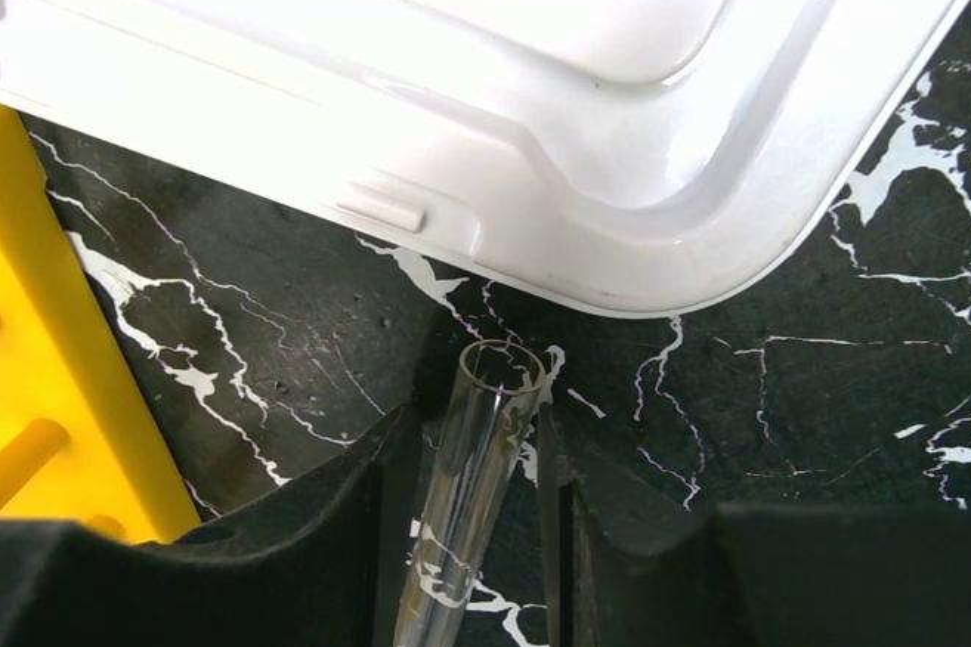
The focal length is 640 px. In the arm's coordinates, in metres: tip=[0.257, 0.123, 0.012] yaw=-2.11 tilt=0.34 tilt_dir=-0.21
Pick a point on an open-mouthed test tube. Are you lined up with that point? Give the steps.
Open-mouthed test tube: pixel (500, 377)
Going straight down, the gripper lands at: (474, 419)
Gap right in the picture ≈ 0.006 m
Gap up in the picture ≈ 0.013 m
Picture right, in the arm's axes = (cos(yaw), sin(yaw)) = (cos(-2.11), sin(-2.11)) = (-0.513, -0.858)
Picture up, in the arm's axes = (-sin(yaw), cos(yaw)) = (0.858, -0.513)
Move = gap right · picture right + gap up · picture up = 0.006 · (-0.513, -0.858) + 0.013 · (0.858, -0.513) = (0.008, -0.012) m
New position = tip + move = (0.257, 0.123) + (0.008, -0.012) = (0.265, 0.111) m
Length of the move = √(0.008² + (-0.012)²) = 0.014 m
Lined up (within 0.02 m)? 0.014 < 0.02, so yes
